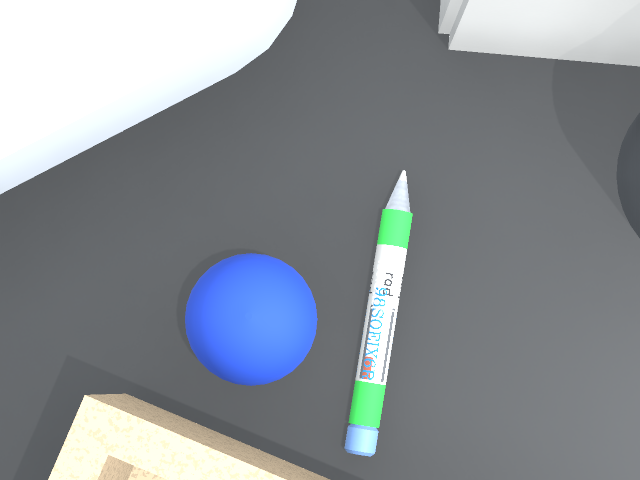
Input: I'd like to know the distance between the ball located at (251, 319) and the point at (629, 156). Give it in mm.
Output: 122 millimeters
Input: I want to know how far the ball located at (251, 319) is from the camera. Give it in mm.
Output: 370 millimeters
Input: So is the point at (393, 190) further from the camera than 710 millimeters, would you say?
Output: no
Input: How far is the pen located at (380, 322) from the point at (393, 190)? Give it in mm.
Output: 40 millimeters
